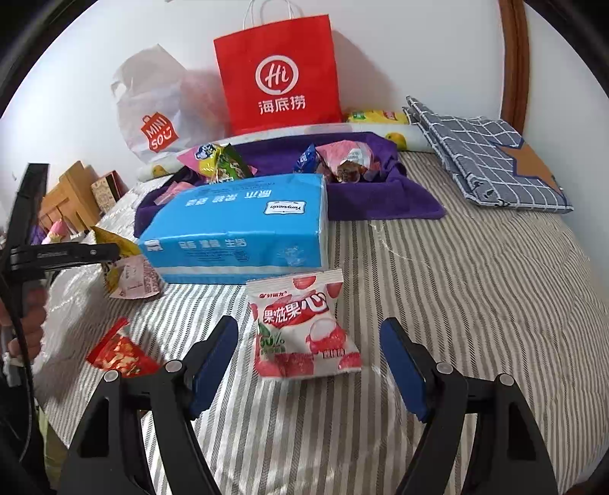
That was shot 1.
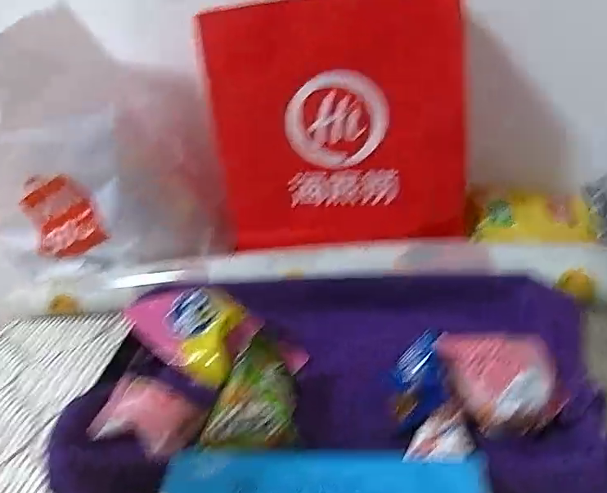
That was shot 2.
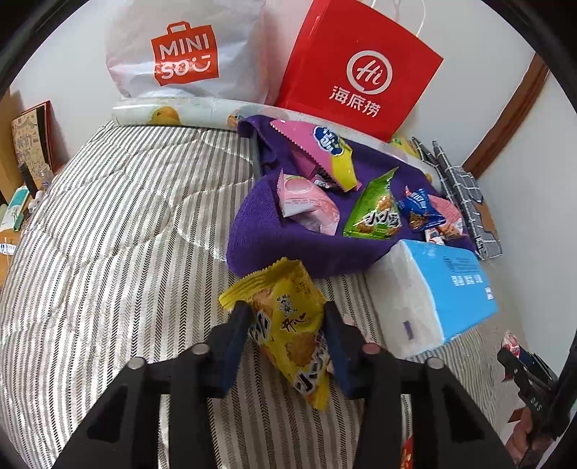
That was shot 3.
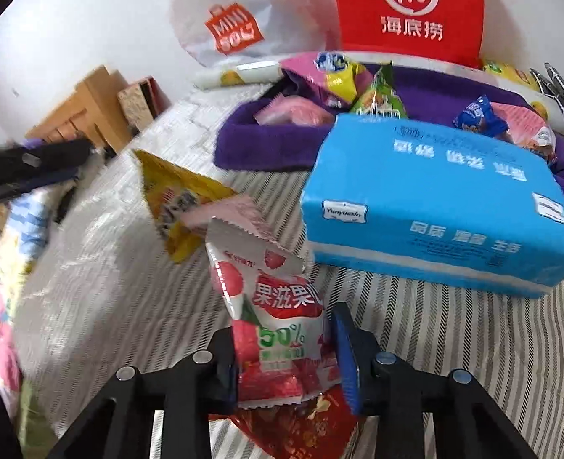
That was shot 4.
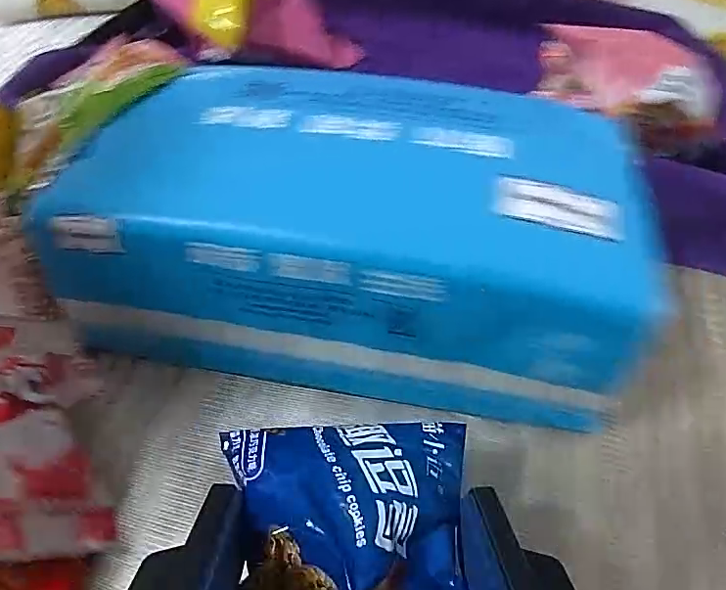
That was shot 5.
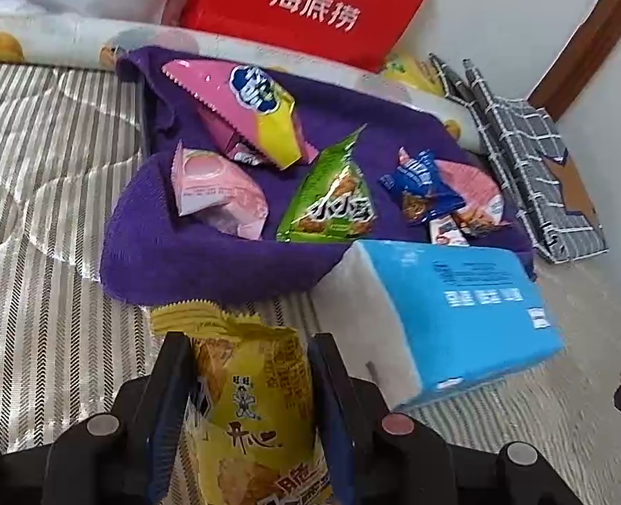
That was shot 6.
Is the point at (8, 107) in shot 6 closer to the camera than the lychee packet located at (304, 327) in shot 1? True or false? False.
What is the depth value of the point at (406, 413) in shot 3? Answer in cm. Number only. 12.3
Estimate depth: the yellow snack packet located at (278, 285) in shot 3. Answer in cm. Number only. 11.6
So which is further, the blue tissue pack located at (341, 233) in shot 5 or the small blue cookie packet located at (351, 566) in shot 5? blue tissue pack
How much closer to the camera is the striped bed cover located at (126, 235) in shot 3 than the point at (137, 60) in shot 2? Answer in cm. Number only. 38.7
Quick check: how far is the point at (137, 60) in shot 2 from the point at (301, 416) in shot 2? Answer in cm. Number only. 43.5
